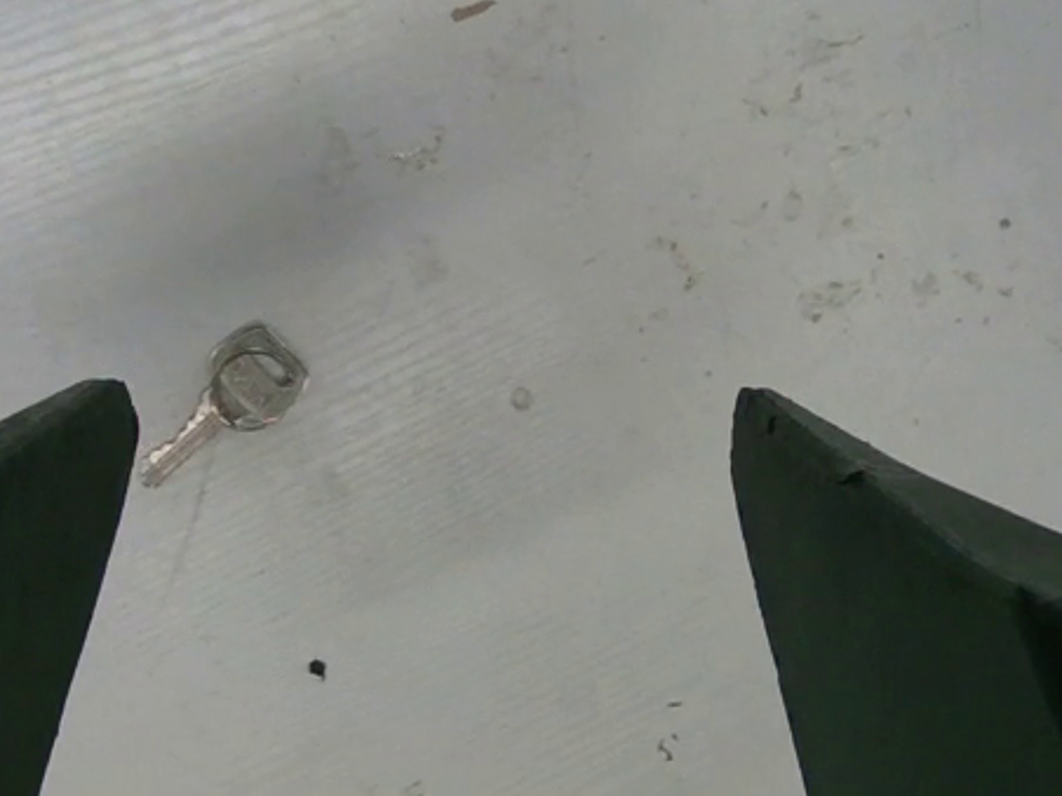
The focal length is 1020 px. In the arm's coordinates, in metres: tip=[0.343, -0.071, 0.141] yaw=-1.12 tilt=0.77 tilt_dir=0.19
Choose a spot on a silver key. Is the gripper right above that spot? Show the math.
Silver key: pixel (259, 376)
Where the gripper would land: (333, 284)
Error right in the picture ~ -0.020 m
Error up in the picture ~ -0.025 m
Picture right, in the arm's axes = (cos(yaw), sin(yaw)) = (cos(-1.12), sin(-1.12)) = (0.436, -0.900)
Picture up, in the arm's axes = (-sin(yaw), cos(yaw)) = (0.900, 0.436)
Move = error right * picture right + error up * picture up = -0.020 * (0.436, -0.900) + (-0.025) * (0.900, 0.436) = (-0.031, 0.007) m
Target = tip + move = (0.343, -0.071) + (-0.031, 0.007) = (0.312, -0.064) m
Length of the move = sqrt((-0.031)**2 + 0.007**2) = 0.032 m
Lined up (within 0.02 m)? 0.032 >= 0.02, so no
